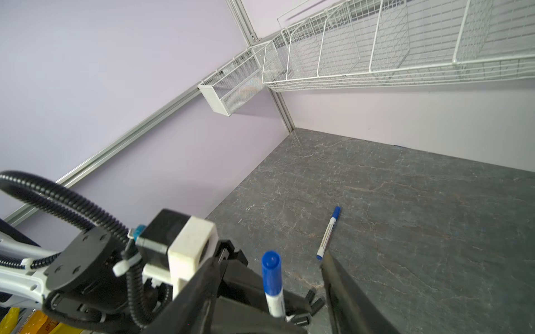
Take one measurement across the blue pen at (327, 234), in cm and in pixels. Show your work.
True span ≈ 13.8 cm
Opposite edges: (318, 259), (338, 206)
Apparent span = √((338 − 318)² + (259 − 206)²) = 57 px
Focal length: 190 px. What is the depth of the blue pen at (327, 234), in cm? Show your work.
Depth = focal length × true span ÷ apparent span = 190 × 13.8 ÷ 57 = 46.0 cm
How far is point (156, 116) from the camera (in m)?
0.61
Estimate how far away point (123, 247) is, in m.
0.18
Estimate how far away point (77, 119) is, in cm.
52.4
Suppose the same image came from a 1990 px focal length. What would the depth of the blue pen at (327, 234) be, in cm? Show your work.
Depth = focal length × true span ÷ apparent span = 1990 × 13.8 ÷ 57 = 481.8 cm
